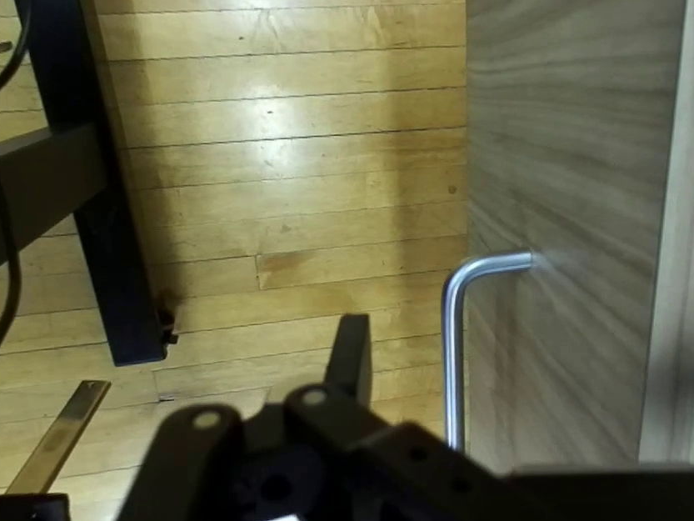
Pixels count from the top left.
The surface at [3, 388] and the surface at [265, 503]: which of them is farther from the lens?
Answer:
the surface at [3, 388]
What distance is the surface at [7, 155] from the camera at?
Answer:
584 millimetres
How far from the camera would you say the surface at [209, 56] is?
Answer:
863 millimetres
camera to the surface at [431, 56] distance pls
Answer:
889 millimetres
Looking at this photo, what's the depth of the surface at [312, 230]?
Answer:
953 millimetres
